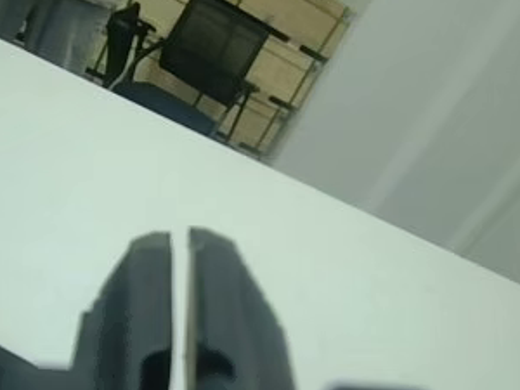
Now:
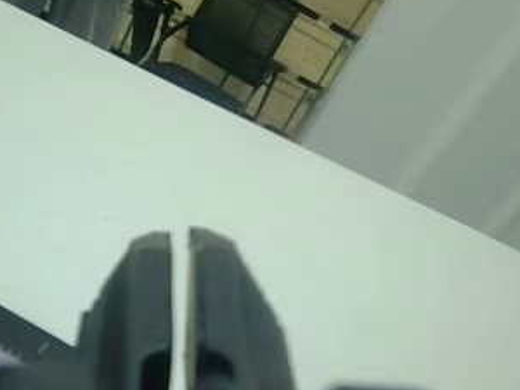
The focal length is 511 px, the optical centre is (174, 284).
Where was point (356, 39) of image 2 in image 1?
[324, 60]
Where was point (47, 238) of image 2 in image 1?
[21, 264]
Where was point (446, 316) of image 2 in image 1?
[407, 330]
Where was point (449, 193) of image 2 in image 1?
[418, 208]
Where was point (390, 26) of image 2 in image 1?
[357, 49]
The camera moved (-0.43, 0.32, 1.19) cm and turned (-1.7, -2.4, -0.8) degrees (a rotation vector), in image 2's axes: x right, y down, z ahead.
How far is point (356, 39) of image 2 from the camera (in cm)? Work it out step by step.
Same point in image 1: (324, 60)
Lens distortion: small
Without the rotation = (324, 60) rotated by (1.7, 2.4, 0.8) degrees = (353, 41)
Parallax in x = 353 - 356 = -3 px, too small to triangulate
Depth ~ 190.1 cm
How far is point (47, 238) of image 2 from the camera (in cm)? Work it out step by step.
Same point in image 1: (21, 264)
Lens distortion: small
Without the rotation = (21, 264) rotated by (1.7, 2.4, 0.8) degrees = (44, 247)
Parallax in y = 247 - 238 = 9 px, too small to triangulate
Depth ~ 23.3 cm
